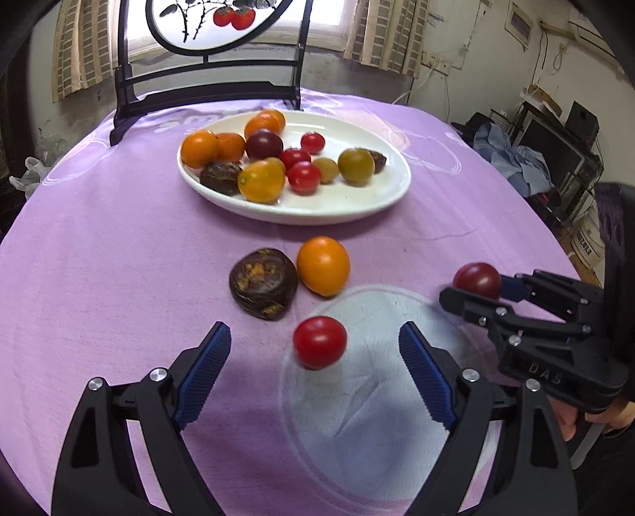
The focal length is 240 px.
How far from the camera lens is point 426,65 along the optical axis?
807 mm

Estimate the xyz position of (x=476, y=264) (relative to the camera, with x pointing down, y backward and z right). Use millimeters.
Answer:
(2, -143, 114)

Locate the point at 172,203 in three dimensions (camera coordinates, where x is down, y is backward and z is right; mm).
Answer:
(-56, -202, -137)

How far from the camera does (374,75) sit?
2.790ft

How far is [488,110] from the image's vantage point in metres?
0.97

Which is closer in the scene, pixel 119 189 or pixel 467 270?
pixel 467 270

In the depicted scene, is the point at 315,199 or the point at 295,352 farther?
the point at 315,199

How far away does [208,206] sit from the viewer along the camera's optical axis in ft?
0.68

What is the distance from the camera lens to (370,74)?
846 millimetres

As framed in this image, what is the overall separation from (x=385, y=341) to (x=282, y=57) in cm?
108.8

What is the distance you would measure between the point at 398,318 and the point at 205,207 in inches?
7.42

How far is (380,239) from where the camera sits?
0.21 meters

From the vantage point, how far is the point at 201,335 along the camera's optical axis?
13.5cm

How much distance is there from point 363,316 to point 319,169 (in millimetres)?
141

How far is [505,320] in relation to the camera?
9.9cm

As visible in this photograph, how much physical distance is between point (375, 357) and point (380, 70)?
118.8 cm

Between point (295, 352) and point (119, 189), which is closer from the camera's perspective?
point (295, 352)
